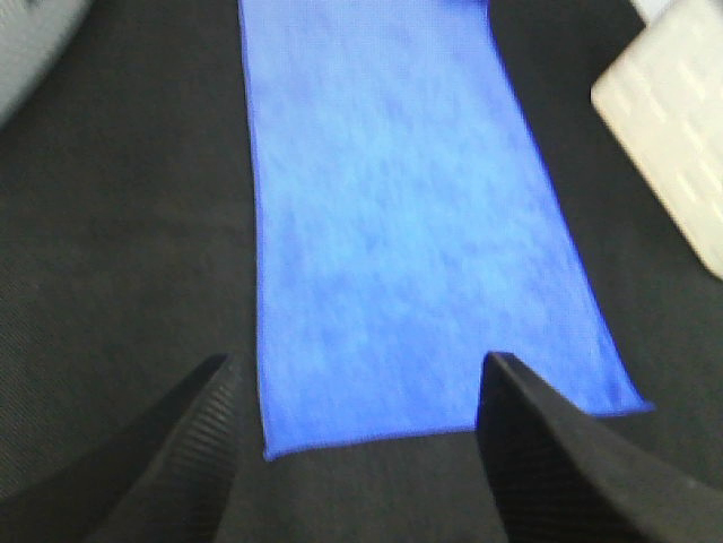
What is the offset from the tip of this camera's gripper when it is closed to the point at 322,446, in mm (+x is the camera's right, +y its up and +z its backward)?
(-24, -98, -243)

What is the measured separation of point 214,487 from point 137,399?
10.01 inches

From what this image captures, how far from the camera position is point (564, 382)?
48.0 centimetres

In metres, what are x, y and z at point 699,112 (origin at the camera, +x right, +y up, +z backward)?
(0.376, 0.148, -0.622)

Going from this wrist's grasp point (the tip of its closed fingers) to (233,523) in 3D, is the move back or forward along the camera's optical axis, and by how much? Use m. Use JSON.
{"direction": "forward", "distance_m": 0.199}

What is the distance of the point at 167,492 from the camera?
0.08 m

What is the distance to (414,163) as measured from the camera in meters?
0.53

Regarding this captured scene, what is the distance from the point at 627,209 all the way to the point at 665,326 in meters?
0.14

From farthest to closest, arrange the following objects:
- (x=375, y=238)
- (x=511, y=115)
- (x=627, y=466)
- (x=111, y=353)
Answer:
1. (x=511, y=115)
2. (x=375, y=238)
3. (x=111, y=353)
4. (x=627, y=466)

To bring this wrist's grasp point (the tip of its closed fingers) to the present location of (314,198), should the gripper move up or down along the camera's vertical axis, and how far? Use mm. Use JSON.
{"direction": "up", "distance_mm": 72}

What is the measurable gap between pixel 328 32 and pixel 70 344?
39.8cm

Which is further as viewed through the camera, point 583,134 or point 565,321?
point 583,134

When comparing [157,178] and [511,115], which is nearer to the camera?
[157,178]

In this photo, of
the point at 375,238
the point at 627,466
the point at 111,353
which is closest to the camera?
the point at 627,466

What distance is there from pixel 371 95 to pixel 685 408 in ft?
1.40

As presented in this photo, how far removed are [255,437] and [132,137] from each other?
9.21 inches

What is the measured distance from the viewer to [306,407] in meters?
0.37

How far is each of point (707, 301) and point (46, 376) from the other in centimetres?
65.0

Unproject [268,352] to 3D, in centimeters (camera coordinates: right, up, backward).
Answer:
(-6.2, -7.1, -37.7)

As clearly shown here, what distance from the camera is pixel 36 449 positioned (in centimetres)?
29.5

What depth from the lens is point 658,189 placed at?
682 mm

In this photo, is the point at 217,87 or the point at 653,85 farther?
the point at 653,85

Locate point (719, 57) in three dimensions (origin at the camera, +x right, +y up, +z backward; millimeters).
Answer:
(379, 200, -593)

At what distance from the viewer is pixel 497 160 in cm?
59.4

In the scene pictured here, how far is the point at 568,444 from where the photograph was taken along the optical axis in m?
0.08

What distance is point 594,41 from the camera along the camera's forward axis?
83.3cm

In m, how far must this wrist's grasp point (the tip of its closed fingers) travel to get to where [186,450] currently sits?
0.04
